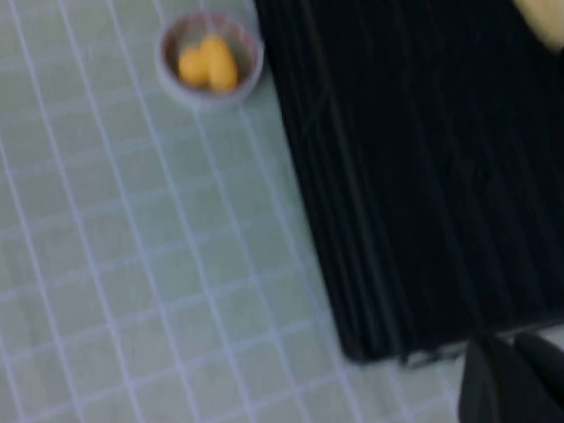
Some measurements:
[request] Pixel (x=29, y=304) further away than the rack tray located at (x=433, y=145)? Write 1 for yes and 0 for no.
[reply] 0
[request] between pixel (x=14, y=354) and pixel (x=290, y=103) which is further from camera
Use a full sentence.
[reply] In this photo, of pixel (x=14, y=354) and pixel (x=290, y=103), the more distant one is pixel (x=290, y=103).
[request] How far are the rack tray located at (x=433, y=145) and pixel (x=127, y=42) from each other? Use a full sentence.
[reply] Going straight from the rack tray located at (x=433, y=145) to pixel (x=127, y=42) covers 29 centimeters.
